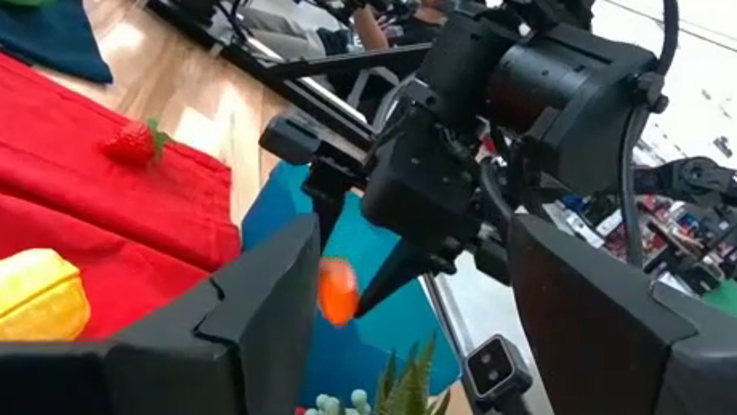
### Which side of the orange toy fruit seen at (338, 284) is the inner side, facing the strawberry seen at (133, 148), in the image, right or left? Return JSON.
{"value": "left"}

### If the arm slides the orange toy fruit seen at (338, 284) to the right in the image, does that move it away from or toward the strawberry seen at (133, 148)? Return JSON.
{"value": "away from"}

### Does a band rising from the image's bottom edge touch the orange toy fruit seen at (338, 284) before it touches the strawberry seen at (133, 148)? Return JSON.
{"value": "yes"}

